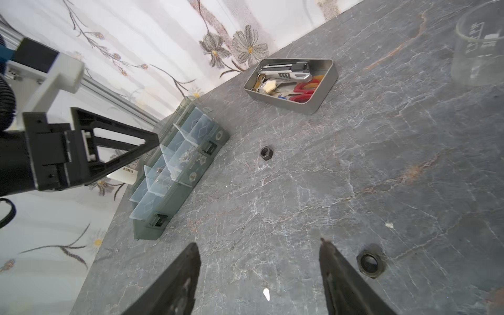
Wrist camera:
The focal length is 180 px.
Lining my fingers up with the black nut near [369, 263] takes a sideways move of 11.2 cm to the right.
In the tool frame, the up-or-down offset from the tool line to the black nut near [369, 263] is 8.6 cm down.
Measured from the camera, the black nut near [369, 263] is 17.8 cm away.
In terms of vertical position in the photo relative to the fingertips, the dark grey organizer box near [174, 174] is further up.
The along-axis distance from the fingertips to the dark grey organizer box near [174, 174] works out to 27.6 cm.
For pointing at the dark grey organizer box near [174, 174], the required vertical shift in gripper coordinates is down.
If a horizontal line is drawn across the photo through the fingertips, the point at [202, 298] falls below it.
